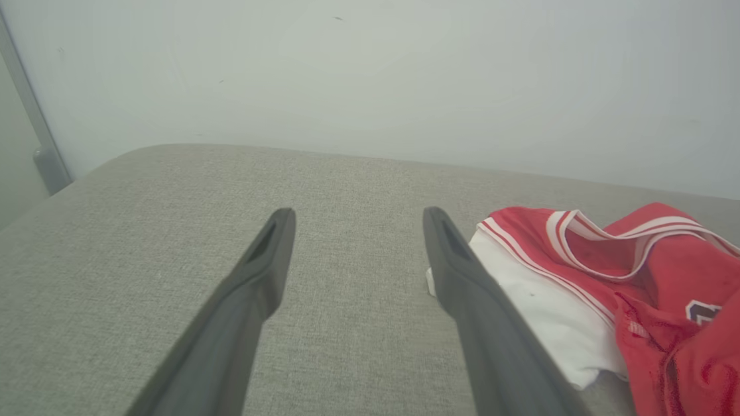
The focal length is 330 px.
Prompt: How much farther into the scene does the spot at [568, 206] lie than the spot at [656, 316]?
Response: Roughly 6.8 inches

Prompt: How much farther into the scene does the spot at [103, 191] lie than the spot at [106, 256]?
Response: Roughly 3.2 inches

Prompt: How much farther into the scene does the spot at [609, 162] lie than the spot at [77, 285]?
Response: Roughly 14.6 inches

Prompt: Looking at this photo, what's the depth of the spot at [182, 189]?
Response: Roughly 13.6 inches

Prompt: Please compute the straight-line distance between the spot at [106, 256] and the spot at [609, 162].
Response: Roughly 30.2 inches

